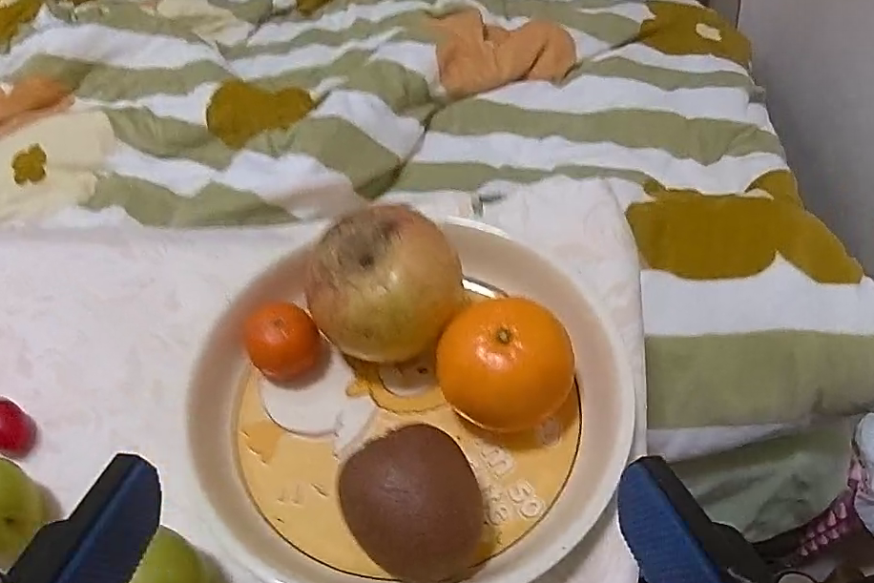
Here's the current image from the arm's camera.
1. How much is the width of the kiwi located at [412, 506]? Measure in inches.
1.9
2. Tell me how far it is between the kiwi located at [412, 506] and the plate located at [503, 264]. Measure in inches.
5.5
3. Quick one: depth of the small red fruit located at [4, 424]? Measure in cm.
26.7
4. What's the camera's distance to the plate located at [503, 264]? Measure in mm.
293
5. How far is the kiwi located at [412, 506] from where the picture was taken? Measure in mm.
199
